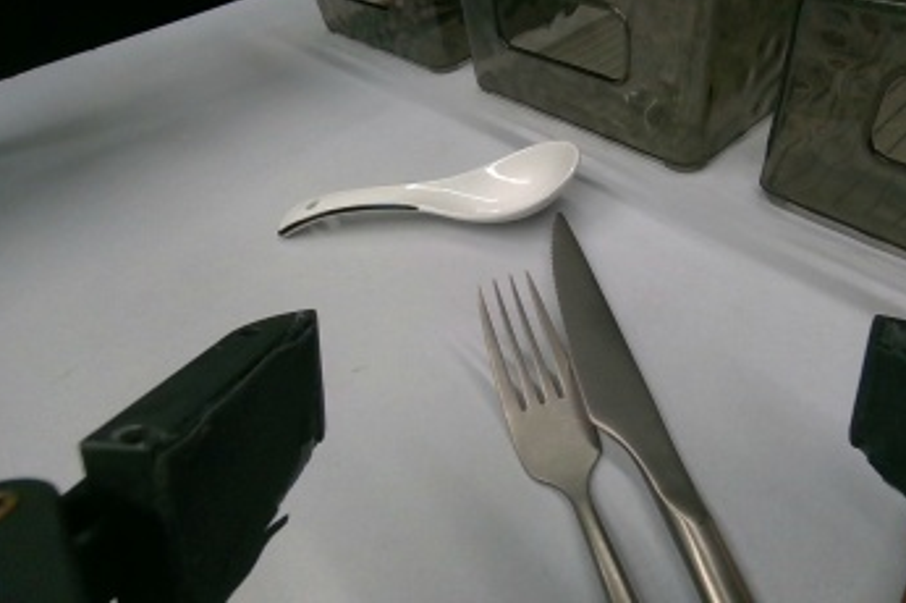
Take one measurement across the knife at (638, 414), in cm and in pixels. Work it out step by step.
Actual size ~ 1.6 cm
Edges: (606, 431), (656, 406)
Size in pixels = sqrt((656 - 606)**2 + (431 - 406)**2) = 56 px
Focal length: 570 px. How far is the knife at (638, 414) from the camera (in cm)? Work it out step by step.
Depth = focal length * actual size / size in pixels = 570 * 1.6 / 56 = 16.3 cm
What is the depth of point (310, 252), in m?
0.237
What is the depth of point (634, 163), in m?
0.249
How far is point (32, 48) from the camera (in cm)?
45.1
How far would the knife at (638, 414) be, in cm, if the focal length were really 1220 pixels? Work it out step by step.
Depth = focal length * actual size / size in pixels = 1220 * 1.6 / 56 = 34.9 cm
